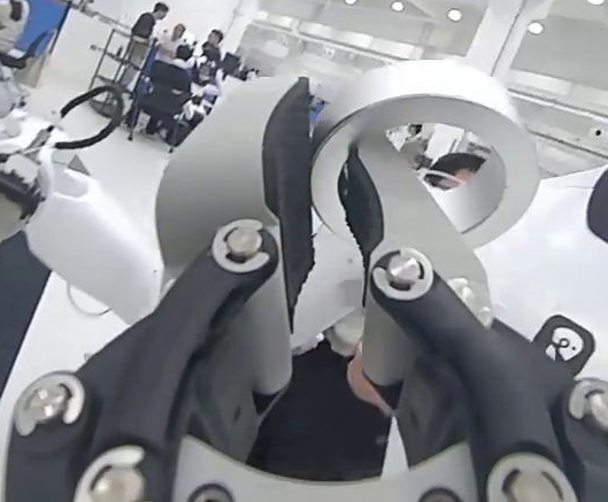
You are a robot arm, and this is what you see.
Tell me the distance between the camera and the point at (599, 415).
A. 7.7 cm
B. 11.6 cm
C. 5.1 cm
D. 3.3 cm
-> A
I need to know which is nearer the camera, the point at (87, 414) or the point at (524, 183).
A. the point at (524, 183)
B. the point at (87, 414)
-> B
The point at (131, 275) and the point at (167, 371): which of them is farther from the lens?
A. the point at (131, 275)
B. the point at (167, 371)
-> A
distance from camera to the point at (571, 389)?
A. 13.4 cm
B. 8.0 cm
-> B
